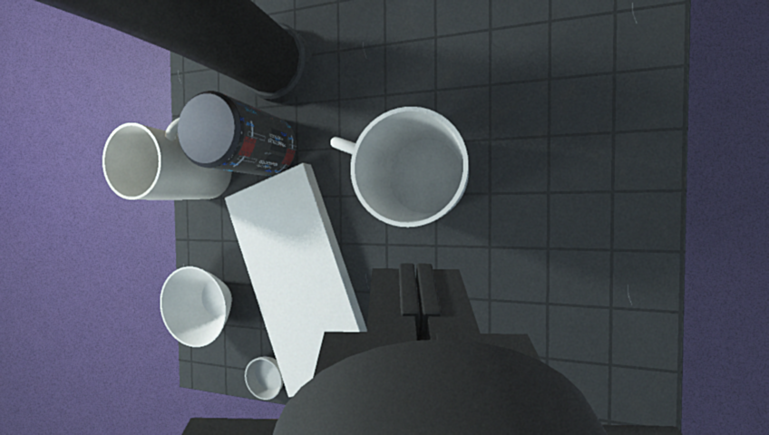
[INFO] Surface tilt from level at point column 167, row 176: 90°
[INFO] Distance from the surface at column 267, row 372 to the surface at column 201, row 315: 11.9cm
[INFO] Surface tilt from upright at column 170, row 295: 28°
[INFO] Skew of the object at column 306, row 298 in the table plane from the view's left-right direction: 70°
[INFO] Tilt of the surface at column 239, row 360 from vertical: 90°
